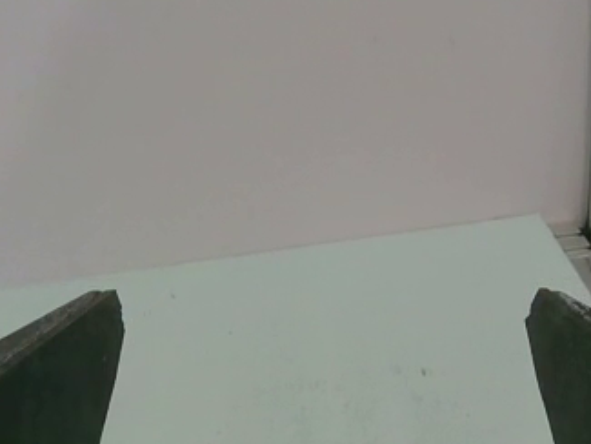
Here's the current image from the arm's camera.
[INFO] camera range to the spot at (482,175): 76.6 cm
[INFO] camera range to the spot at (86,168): 76.0 cm
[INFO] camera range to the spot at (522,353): 60.1 cm
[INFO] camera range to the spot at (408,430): 54.8 cm
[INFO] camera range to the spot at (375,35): 69.2 cm
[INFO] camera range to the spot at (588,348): 11.5 cm
